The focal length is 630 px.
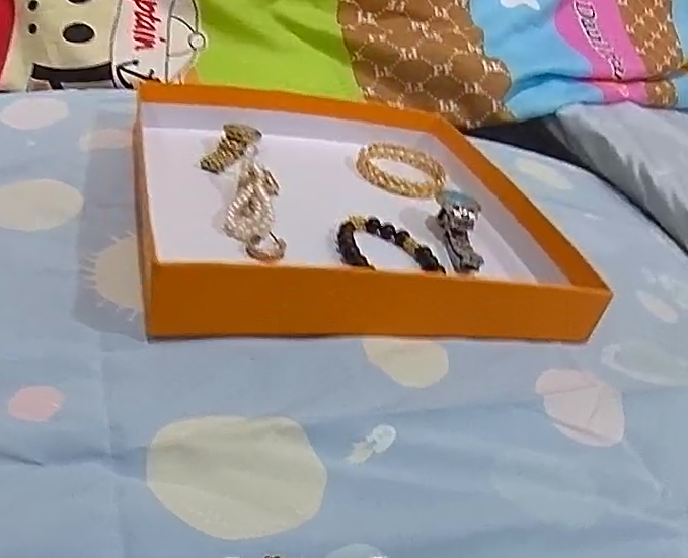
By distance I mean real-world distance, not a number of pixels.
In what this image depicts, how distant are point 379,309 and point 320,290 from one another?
2.7cm

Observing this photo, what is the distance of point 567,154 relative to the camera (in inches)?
22.89

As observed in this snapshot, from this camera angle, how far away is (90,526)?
0.492 ft

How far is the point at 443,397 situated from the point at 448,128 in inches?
9.55

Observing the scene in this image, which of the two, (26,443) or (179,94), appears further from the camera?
(179,94)

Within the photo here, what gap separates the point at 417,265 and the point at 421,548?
0.522 feet

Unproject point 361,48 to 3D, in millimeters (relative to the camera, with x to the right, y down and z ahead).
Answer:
(18, -212, 542)

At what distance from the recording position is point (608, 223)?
0.441m

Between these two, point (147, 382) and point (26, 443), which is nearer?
point (26, 443)

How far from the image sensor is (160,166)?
12.83 inches

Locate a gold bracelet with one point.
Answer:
(397, 168)

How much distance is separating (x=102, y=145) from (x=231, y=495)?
24.0 centimetres

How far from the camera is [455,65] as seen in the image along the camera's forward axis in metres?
0.539

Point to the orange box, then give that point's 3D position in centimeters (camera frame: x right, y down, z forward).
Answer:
(365, 310), at (0.8, 1.2, 23.7)

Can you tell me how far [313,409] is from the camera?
0.677 feet

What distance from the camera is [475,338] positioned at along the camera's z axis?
264 millimetres

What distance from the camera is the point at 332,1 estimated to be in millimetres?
545

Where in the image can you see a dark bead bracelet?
[392,237]

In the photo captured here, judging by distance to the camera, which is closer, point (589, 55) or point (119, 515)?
point (119, 515)

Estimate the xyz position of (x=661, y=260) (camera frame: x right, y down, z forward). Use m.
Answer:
(0.231, -0.023, 0.417)

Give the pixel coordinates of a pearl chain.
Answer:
(253, 214)
